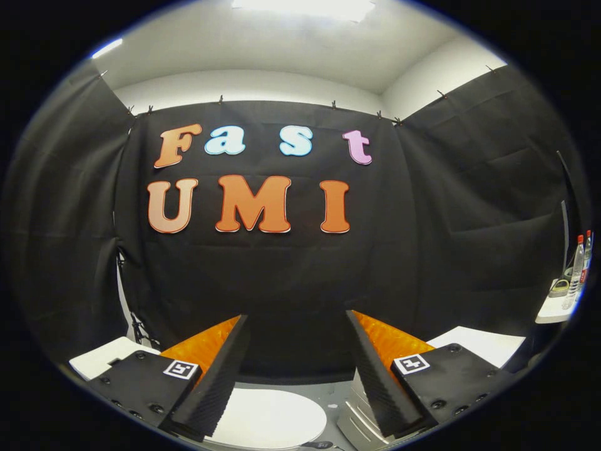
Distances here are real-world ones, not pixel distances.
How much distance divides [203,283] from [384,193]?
1.23 meters

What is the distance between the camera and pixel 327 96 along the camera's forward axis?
7.316 feet

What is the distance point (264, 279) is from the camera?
1.03 m

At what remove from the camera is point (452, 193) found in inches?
38.89

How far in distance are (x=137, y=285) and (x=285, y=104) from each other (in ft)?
5.79

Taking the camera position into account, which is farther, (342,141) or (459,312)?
(342,141)

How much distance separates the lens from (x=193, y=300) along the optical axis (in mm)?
980

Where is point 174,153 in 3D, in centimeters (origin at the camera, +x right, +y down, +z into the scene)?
(-74.5, -50.4, 98.4)

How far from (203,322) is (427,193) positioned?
1.67 meters

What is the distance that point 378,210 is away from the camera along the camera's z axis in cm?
118.2

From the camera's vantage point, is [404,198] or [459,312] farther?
[404,198]

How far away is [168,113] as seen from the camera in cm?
101.1

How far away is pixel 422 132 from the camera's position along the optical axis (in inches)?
48.76

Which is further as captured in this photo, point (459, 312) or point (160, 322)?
point (160, 322)

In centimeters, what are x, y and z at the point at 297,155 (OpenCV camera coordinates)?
(-1.5, -47.4, 114.0)

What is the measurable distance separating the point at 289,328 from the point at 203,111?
5.455 feet

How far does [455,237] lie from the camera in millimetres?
930
